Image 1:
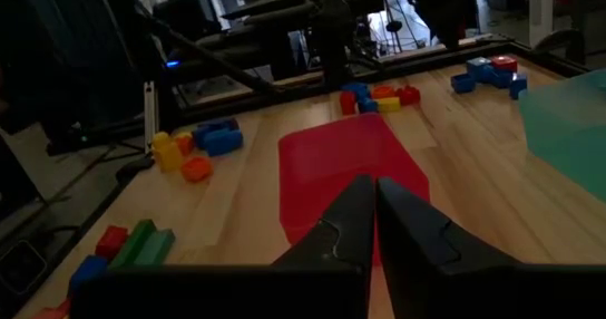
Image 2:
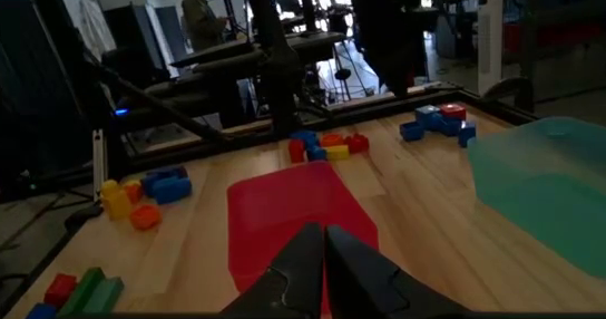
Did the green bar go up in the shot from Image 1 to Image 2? no
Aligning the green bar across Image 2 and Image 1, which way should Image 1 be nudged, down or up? down
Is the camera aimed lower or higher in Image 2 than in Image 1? higher
